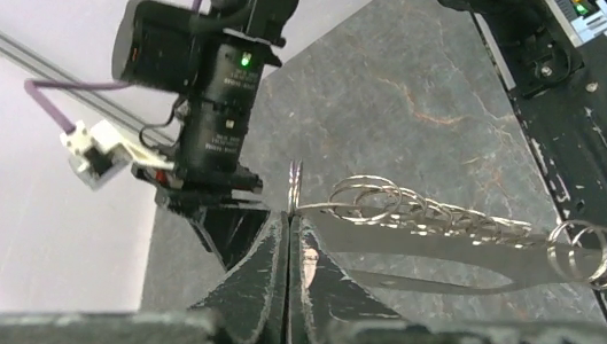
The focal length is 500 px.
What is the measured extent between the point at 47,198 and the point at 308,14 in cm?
58.2

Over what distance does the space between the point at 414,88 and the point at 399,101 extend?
2.7 centimetres

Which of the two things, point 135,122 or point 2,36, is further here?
point 135,122

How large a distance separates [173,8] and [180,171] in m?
0.12

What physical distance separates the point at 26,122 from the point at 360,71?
2.053ft

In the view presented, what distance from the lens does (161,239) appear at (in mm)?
957

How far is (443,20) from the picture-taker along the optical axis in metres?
0.71

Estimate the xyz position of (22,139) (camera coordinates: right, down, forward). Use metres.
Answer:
(-0.514, -0.060, 0.893)

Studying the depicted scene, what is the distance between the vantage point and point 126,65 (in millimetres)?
365

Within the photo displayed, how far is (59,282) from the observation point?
83.1 centimetres

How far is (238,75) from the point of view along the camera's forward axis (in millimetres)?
395

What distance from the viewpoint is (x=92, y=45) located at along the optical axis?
0.95m

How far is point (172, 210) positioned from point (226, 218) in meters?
0.05

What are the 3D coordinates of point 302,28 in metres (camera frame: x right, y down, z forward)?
(-0.003, -0.275, 0.943)

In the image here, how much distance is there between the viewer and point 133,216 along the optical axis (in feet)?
3.32

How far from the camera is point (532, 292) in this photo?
460mm

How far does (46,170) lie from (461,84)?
0.74 m

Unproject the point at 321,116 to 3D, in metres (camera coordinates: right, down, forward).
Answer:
(0.029, -0.090, 0.798)

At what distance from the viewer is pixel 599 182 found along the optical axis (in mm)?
464

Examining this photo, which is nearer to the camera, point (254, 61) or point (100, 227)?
point (254, 61)

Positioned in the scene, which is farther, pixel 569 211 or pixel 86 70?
pixel 86 70

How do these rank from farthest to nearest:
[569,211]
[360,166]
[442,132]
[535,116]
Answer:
[360,166], [442,132], [535,116], [569,211]

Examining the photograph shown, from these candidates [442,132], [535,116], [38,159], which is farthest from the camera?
[38,159]
